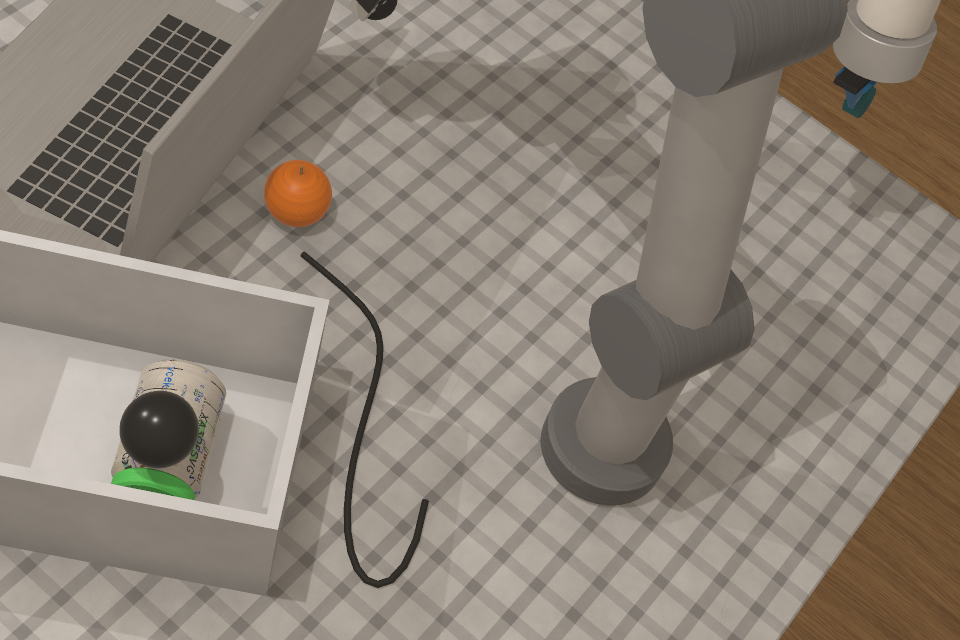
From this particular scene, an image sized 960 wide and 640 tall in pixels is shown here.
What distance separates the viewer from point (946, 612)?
7.036 feet

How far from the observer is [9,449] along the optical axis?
109.5cm

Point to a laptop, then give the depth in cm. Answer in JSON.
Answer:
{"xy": [119, 98], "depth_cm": 129.7}

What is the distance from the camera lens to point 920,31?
3.844 feet

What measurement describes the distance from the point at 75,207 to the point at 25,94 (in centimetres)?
13.8

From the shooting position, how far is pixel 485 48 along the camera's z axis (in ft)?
4.738

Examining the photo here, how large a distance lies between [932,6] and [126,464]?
744 mm

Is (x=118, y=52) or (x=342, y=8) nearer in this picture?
(x=118, y=52)

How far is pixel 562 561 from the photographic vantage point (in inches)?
44.82

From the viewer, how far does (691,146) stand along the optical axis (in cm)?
89.3

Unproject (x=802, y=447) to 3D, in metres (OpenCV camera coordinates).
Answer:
(0.288, 0.114, 1.246)

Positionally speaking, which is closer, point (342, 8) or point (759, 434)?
point (759, 434)

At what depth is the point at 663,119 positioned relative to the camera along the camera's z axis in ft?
4.717

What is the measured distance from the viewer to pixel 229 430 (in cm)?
114.2

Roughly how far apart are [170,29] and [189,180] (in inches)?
10.01

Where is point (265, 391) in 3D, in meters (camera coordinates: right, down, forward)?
(-0.179, 0.060, 1.168)

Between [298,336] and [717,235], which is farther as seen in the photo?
[298,336]

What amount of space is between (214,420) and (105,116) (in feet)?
1.163
